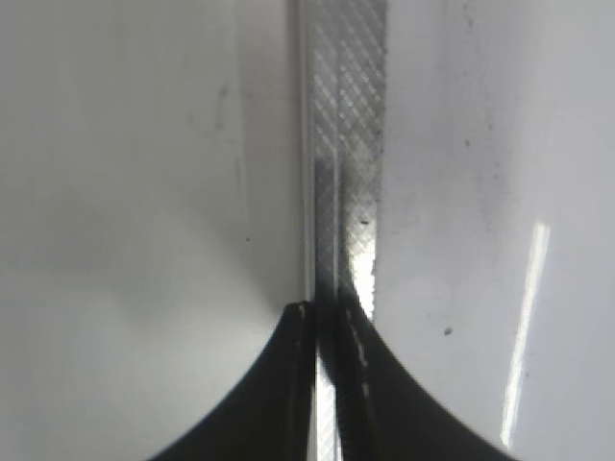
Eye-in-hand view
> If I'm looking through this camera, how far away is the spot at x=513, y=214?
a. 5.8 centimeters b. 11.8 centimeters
b. 11.8 centimeters
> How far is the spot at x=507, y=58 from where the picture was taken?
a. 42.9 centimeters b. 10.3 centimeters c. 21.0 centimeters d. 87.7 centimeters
b. 10.3 centimeters
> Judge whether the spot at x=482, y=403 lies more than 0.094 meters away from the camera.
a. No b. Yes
b. Yes
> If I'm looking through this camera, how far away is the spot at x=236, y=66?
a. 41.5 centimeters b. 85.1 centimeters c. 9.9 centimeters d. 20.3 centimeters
c. 9.9 centimeters
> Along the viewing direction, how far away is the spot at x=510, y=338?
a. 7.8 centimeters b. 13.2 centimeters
b. 13.2 centimeters
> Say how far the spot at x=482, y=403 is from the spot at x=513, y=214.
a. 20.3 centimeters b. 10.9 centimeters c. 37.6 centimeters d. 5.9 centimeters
d. 5.9 centimeters
